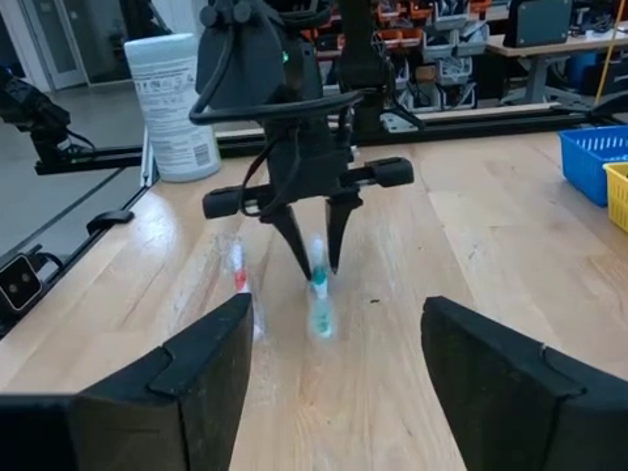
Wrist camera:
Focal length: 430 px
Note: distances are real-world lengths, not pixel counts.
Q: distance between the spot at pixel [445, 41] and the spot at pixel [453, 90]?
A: Somewhere around 24.1 cm.
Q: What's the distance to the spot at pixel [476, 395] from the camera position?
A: I'd say 8.0 cm.
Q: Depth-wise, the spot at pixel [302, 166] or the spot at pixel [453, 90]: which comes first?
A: The spot at pixel [302, 166] is closest.
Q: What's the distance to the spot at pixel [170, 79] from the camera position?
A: It's about 58.8 cm away.
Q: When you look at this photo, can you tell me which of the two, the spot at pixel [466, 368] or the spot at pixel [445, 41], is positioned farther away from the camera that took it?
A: I think the spot at pixel [445, 41].
